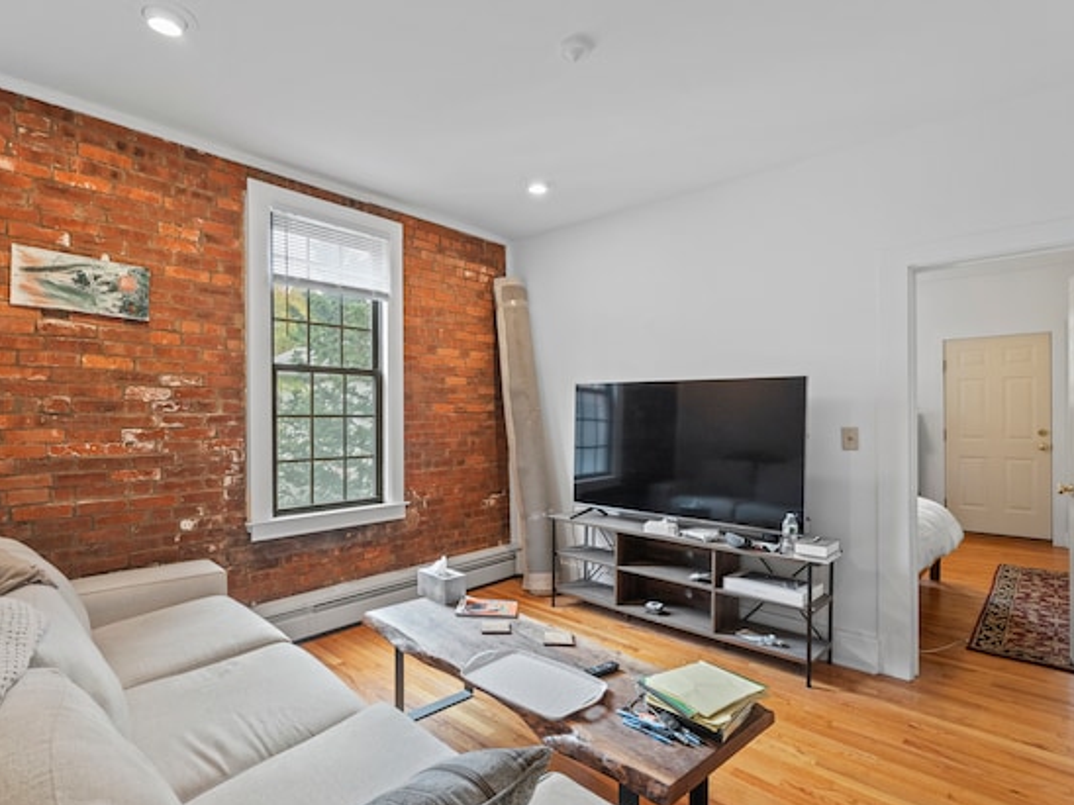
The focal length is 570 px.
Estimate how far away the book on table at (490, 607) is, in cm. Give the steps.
Edges: (456, 606), (518, 610)
Actual size ≈ 26.9 cm
Apparent size = sqrt((518 - 456)^2 + (610 - 606)^2) = 62 px
Distance from the camera = focal length * actual size / apparent size = 570 * 26.9 / 62 = 247.3 cm
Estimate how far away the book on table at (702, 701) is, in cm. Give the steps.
Edges: (643, 678), (741, 725)
Actual size ≈ 30.8 cm
Apparent size = sqrt((741 - 643)^2 + (725 - 678)^2) = 109 px
Distance from the camera = focal length * actual size / apparent size = 570 * 30.8 / 109 = 161.1 cm
